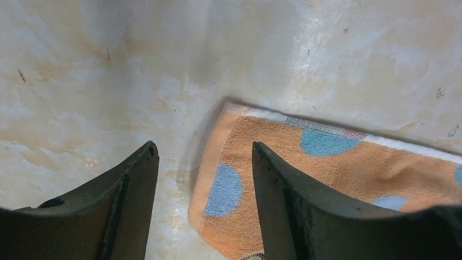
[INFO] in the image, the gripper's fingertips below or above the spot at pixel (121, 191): above
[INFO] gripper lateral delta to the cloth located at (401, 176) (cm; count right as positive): +14.5
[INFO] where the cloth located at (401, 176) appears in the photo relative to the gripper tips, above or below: below
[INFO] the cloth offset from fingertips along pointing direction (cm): 1.8
